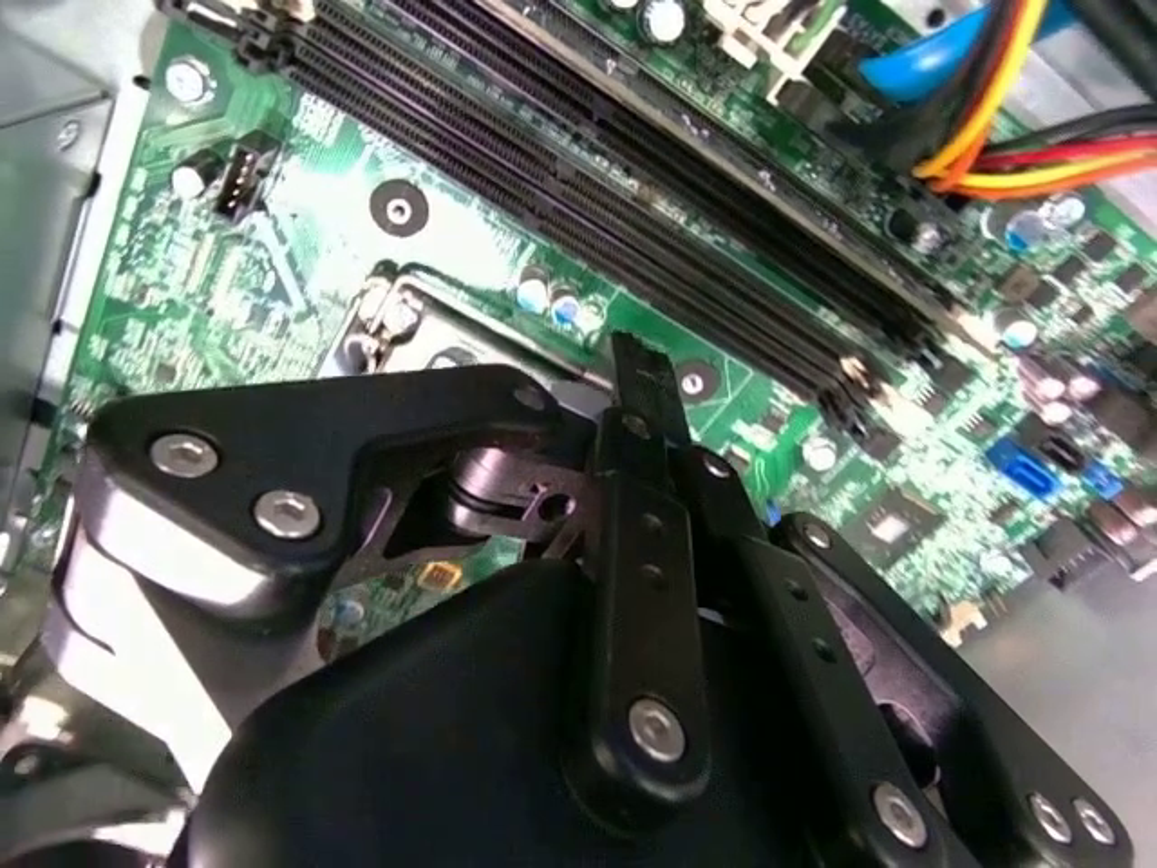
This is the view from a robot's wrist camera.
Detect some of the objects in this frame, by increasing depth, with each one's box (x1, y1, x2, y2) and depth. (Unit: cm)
1. yellow wire: [915, 0, 1049, 177]; 9.1 cm
2. red wire: [976, 136, 1157, 170]; 10.3 cm
3. yellow wire: [958, 152, 1137, 190]; 10.5 cm
4. blue cable: [859, 0, 1076, 103]; 10.6 cm
5. black RAM slot: [311, 18, 853, 371]; 12.7 cm
6. black RAM slot: [376, 0, 929, 345]; 12.8 cm
7. black RAM slot: [289, 56, 839, 398]; 13.6 cm
8. green motherboard: [36, 0, 1157, 642]; 15.6 cm
9. blue connector: [985, 438, 1063, 499]; 17.2 cm
10. blue connector: [1083, 461, 1124, 501]; 17.3 cm

